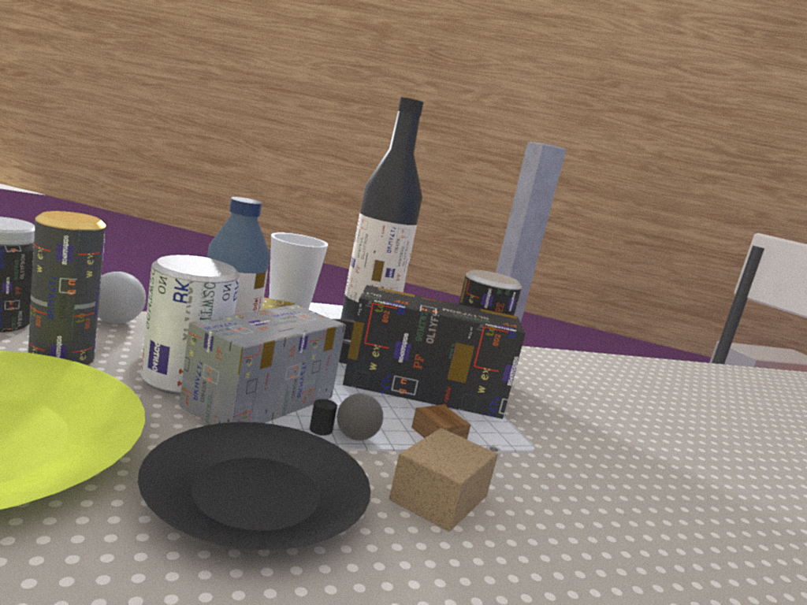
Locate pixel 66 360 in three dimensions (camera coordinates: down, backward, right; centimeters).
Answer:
(4.9, -52.3, -28.4)

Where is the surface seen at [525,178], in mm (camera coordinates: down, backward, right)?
(-446, -2236, 438)

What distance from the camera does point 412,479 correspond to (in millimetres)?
443

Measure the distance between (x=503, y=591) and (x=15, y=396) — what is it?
0.390 meters

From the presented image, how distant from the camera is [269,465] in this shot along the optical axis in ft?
1.503

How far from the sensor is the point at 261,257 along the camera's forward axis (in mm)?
610

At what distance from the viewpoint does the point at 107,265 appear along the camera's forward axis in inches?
123.00

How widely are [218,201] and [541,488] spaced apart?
406.7 centimetres

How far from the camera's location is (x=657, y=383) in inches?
34.41

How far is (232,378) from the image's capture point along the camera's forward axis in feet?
1.591

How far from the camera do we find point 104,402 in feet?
1.581

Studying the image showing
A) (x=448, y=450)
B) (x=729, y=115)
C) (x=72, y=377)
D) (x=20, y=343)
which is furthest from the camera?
(x=729, y=115)

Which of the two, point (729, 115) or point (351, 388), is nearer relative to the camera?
point (351, 388)

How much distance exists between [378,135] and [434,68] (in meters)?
0.525

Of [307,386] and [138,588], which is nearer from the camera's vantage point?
[138,588]

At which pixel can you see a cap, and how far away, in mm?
(323, 417), 521 mm

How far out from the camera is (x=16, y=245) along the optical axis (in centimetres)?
58.3

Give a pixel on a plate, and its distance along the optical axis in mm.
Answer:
(254, 485), 429 mm

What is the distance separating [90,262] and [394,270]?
37.0 centimetres
